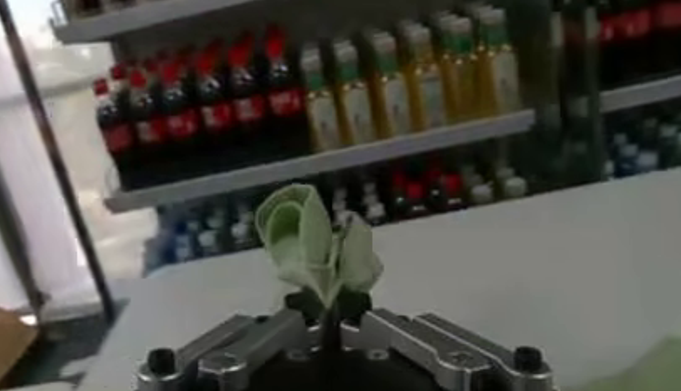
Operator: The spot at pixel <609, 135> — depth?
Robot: 1317 mm
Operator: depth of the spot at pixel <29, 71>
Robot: 954 mm
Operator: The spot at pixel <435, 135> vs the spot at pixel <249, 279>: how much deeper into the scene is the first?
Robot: 555 mm
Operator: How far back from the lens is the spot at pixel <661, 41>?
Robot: 1102 mm
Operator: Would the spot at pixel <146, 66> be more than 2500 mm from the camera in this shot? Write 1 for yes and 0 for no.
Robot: 0
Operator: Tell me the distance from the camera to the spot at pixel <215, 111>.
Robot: 1089 mm
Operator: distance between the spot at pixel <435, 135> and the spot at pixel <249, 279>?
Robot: 652 mm
